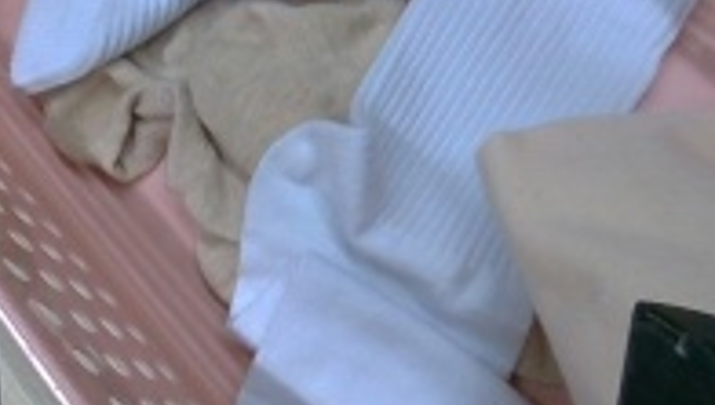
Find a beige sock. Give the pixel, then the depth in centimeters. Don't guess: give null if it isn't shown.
x=235, y=103, 23.6 cm
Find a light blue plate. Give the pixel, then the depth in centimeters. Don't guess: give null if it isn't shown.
null
